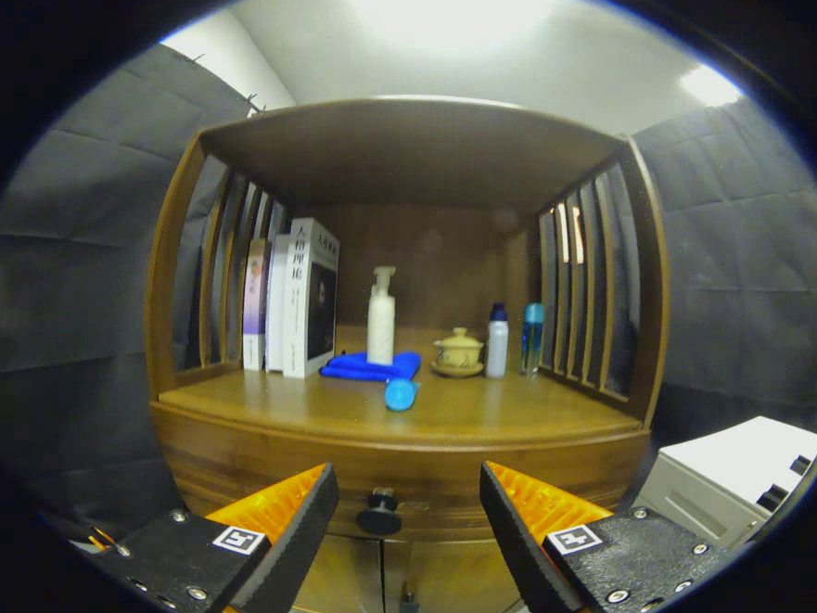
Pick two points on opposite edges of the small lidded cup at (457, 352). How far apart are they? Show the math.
Real span ~ 7.4 cm
Opposite edges: (436, 352), (481, 352)
Apparent span = 481 - 436 = 45 px
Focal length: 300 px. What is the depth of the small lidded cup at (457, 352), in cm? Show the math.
Depth = focal length * real span / apparent span = 300 * 7.4 / 45 = 49.3 cm
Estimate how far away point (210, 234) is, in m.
0.33
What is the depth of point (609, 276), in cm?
32.5
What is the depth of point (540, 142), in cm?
27.7
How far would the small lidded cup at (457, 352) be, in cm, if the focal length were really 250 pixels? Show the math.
Depth = focal length * real span / apparent span = 250 * 7.4 / 45 = 41.1 cm
